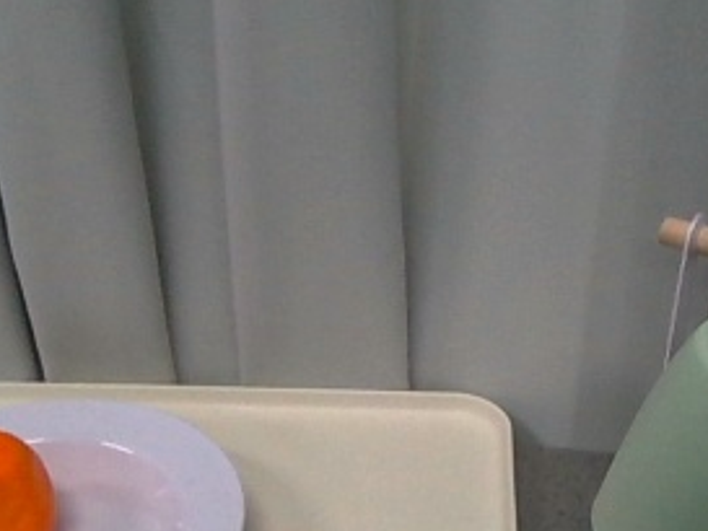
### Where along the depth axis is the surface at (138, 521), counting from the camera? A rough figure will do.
0.53 meters

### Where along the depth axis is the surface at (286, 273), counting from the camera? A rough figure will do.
0.59 meters

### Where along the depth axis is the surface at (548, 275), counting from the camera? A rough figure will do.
0.56 meters

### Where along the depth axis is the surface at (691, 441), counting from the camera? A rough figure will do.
0.38 meters

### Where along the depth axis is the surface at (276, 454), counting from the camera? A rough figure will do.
0.60 meters

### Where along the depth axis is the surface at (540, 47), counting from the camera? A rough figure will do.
0.51 meters

